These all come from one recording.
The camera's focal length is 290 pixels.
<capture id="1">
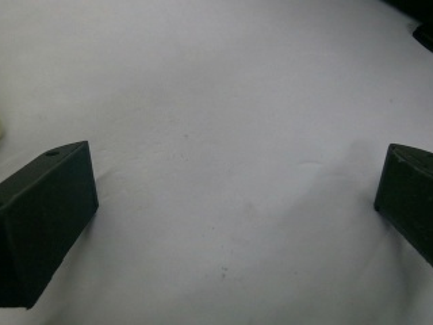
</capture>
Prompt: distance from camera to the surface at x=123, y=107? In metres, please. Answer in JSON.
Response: {"value_m": 0.113}

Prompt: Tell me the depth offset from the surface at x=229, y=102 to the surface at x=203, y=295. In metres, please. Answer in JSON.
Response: {"value_m": -0.027}

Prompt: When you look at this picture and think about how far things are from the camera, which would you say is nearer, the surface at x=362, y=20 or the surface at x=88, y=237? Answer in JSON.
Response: {"value": "surface at x=88, y=237"}

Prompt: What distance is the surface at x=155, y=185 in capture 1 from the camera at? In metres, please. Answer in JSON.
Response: {"value_m": 0.101}

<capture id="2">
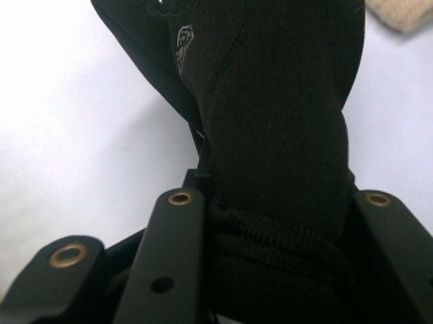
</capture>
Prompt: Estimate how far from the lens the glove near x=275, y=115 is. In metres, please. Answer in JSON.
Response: {"value_m": 0.074}

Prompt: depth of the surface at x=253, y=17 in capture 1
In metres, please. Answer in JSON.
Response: {"value_m": 0.134}

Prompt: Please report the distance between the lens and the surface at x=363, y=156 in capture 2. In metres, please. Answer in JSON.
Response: {"value_m": 0.159}

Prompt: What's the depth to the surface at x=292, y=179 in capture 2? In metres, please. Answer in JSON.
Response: {"value_m": 0.072}

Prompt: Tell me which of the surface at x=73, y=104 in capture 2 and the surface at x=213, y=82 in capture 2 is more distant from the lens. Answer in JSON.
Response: {"value": "surface at x=73, y=104 in capture 2"}

